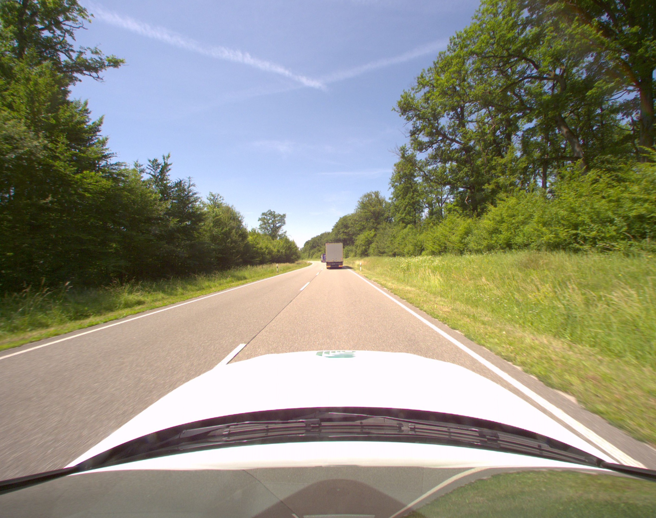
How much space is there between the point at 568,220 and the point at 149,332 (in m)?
14.8

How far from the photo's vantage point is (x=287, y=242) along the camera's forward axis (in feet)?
237

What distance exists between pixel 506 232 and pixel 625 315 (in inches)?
422

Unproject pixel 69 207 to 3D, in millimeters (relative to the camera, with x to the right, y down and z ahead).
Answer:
(-14152, -2691, 13216)

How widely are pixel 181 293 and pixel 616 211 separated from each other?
60.7 ft

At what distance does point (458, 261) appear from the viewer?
15122mm

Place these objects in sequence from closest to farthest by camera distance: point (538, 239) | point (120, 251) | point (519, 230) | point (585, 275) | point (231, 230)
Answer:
point (585, 275) → point (538, 239) → point (519, 230) → point (120, 251) → point (231, 230)

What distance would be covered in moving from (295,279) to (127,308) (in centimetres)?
1116

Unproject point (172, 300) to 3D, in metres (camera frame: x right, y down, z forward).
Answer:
(-6.48, 1.70, 9.97)

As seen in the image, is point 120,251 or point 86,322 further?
point 120,251

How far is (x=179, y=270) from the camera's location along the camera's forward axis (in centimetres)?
2061

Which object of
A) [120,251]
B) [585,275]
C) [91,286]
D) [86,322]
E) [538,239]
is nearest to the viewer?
[86,322]

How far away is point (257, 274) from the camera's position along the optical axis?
2579 cm

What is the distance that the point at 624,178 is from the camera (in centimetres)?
903

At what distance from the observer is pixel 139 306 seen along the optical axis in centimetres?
887

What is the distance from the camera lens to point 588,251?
8.61 m

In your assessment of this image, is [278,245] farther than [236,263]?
Yes

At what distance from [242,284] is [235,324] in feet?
34.1

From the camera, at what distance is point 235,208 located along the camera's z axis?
107ft

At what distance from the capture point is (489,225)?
48.8 ft

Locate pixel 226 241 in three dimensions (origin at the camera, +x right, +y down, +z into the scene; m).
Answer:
(-11.71, -1.79, 27.23)

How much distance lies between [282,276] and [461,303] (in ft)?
55.8

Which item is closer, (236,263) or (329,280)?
(329,280)
